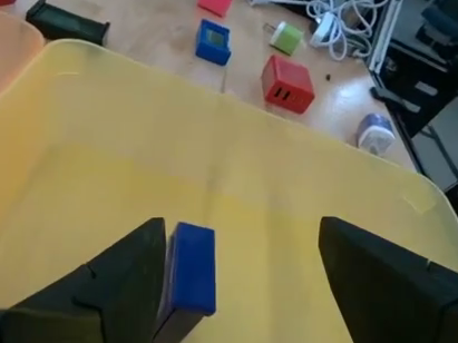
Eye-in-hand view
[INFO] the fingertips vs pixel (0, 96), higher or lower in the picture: lower
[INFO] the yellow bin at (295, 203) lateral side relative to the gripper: right
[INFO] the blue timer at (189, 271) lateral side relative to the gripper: left
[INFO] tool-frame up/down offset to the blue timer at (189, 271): down: 0.021m
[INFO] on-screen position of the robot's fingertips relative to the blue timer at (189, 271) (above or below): above
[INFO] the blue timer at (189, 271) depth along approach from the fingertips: 0.008m
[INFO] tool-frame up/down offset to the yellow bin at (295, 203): down: 0.056m
